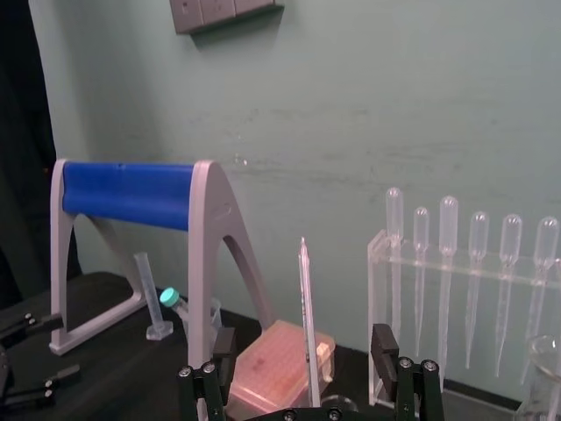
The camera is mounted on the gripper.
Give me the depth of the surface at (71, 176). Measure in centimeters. 47.4
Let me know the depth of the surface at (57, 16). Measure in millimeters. 993
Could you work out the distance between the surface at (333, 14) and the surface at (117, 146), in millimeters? 761
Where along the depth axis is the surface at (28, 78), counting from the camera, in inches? 37.6
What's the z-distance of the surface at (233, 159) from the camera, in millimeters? 816
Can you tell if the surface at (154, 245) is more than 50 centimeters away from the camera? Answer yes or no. Yes.
